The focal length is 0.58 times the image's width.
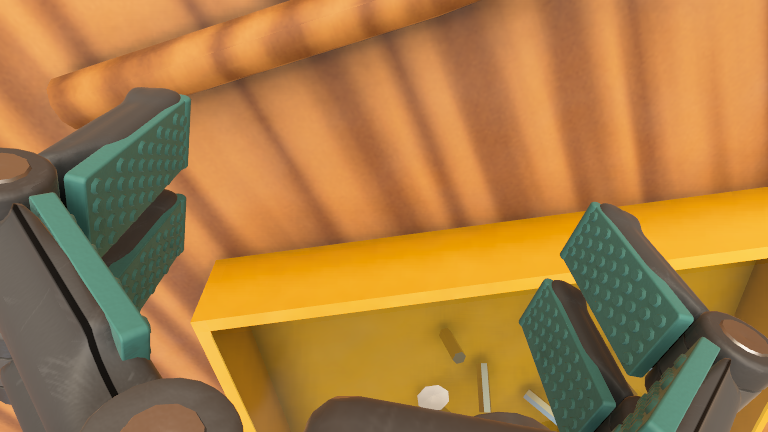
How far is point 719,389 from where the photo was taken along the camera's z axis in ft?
0.258

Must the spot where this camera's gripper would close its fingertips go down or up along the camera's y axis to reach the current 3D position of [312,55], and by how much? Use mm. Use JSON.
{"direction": "up", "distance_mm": 86}

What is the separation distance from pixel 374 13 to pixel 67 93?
158 mm

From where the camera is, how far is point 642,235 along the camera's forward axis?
0.120 meters

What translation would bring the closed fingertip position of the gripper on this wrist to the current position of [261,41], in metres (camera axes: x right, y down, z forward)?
(-0.058, -0.087, 0.082)

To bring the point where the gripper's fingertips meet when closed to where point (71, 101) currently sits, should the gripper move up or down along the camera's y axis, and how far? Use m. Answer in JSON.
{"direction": "up", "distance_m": 0.060}

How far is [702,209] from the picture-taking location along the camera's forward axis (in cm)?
30.0

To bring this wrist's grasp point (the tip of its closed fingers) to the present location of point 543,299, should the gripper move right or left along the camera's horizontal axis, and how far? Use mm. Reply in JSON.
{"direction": "right", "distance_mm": 52}

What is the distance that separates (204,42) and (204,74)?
1.5cm

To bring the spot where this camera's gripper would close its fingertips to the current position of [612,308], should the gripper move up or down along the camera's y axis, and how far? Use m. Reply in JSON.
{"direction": "down", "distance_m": 0.020}

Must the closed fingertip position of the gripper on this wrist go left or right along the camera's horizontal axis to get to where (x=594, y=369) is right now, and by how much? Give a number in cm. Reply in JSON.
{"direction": "right", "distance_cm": 5.6}

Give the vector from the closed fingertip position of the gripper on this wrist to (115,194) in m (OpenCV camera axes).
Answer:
(-0.051, -0.007, -0.047)

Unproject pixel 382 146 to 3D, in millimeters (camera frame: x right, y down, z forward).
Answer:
(-1, -43, 280)

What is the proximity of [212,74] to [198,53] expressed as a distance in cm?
1.1

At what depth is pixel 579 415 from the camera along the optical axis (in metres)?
0.115

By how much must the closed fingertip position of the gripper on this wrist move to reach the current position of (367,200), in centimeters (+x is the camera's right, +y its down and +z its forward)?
(-1.0, -1.3, 16.3)

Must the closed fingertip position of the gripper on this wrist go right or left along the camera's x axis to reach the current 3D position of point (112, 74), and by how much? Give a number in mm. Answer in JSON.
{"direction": "left", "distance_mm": 133}

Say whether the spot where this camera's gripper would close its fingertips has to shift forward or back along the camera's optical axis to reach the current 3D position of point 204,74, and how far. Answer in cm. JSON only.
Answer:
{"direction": "forward", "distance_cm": 8.9}

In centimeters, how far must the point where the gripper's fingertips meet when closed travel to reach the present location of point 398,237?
17.9

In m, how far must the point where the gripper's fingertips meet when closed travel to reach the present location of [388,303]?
0.141
